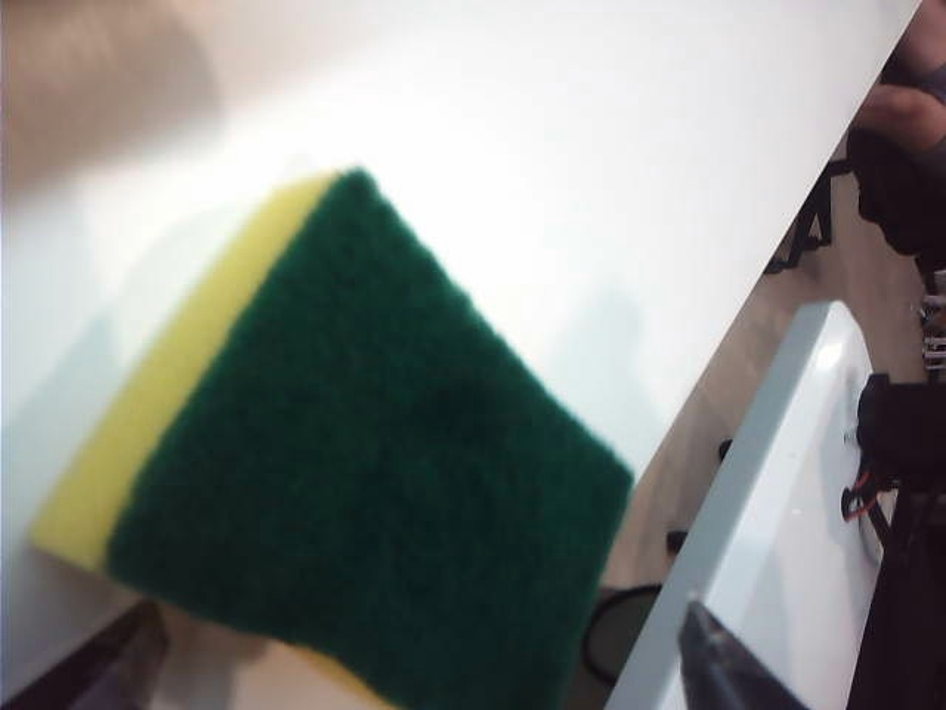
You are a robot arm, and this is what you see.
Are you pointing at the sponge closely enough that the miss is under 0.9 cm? nope
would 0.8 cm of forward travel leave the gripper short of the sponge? yep
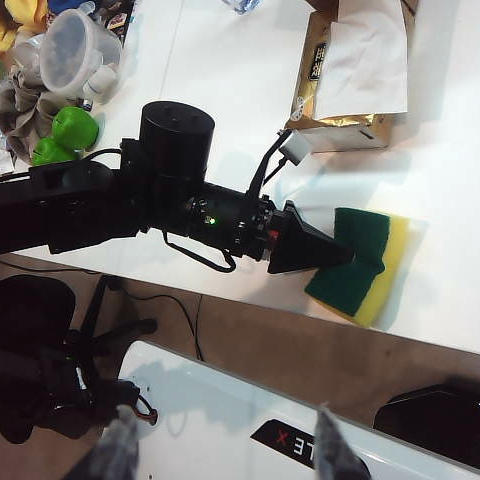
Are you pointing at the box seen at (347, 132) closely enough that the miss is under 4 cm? nope
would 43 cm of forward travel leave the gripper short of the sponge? nope
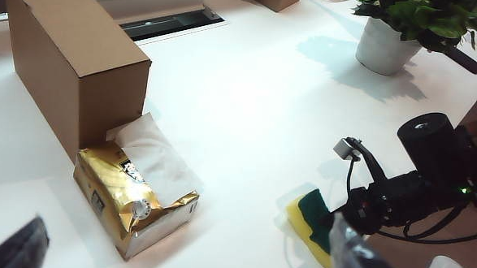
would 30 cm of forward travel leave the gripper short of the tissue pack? nope
